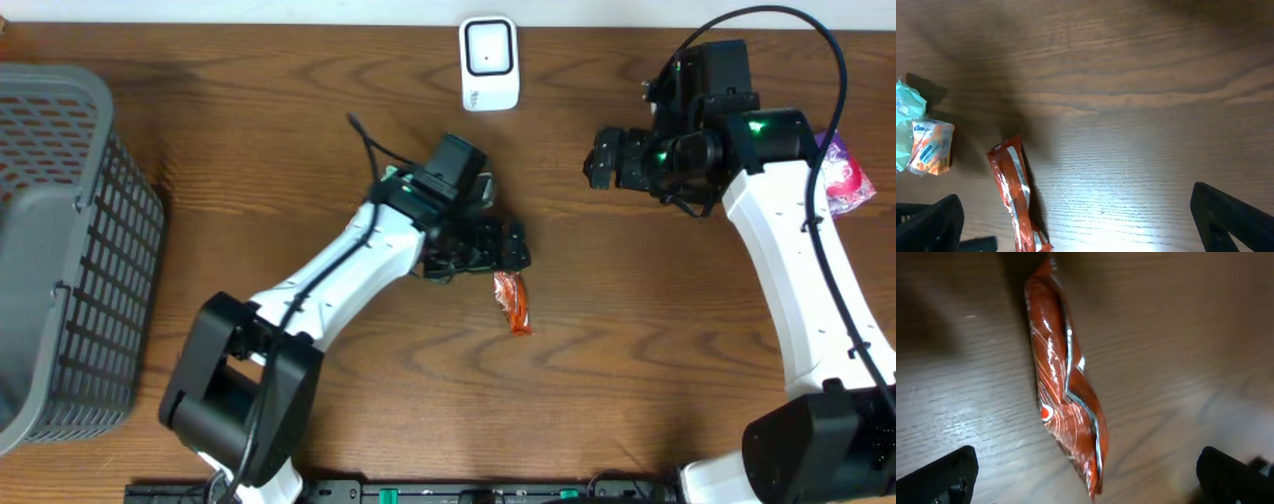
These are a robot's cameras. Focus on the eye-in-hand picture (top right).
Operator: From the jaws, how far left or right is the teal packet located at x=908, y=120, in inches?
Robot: 8.9 in left
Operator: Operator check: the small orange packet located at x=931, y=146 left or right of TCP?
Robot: Left
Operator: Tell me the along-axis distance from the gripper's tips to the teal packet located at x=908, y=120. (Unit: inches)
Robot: Approx. 8.4 in
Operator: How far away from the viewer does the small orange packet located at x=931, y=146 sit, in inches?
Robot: Approx. 12.3 in
